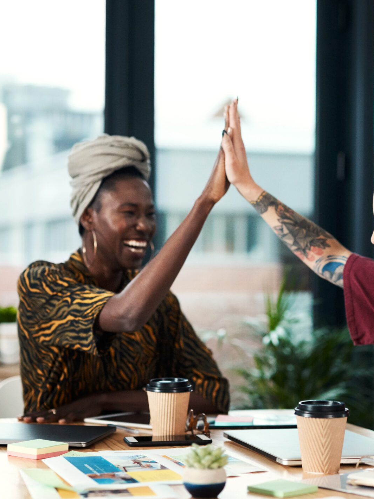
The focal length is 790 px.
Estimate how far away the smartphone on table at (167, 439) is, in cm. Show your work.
Edges: (124, 441), (211, 439)
Real size ≈ 17.4 cm
Size in pixels = √((211 − 124)² + (441 − 439)²) = 87 px
Depth = focal length × real size / size in pixels = 790 × 17.4 / 87 = 158.0 cm
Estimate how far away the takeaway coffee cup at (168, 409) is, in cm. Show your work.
Edges: (168, 377), (169, 440)
Real size ≈ 12.9 cm
Size in pixels = √((169 − 168)² + (440 − 377)²) = 63 px
Depth = focal length × real size / size in pixels = 790 × 12.9 / 63 = 161.8 cm
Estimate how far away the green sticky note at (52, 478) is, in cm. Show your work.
Edges: (21, 470), (76, 490)
Real size ≈ 9.4 cm
Size in pixels = √((76 − 21)² + (490 − 470)²) = 59 px
Depth = focal length × real size / size in pixels = 790 × 9.4 / 59 = 125.9 cm
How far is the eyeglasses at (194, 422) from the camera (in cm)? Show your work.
Edges: (192, 409), (192, 434)
Real size ≈ 5.3 cm
Size in pixels = 434 − 409 = 25 px
Depth = focal length × real size / size in pixels = 790 × 5.3 / 25 = 167.5 cm
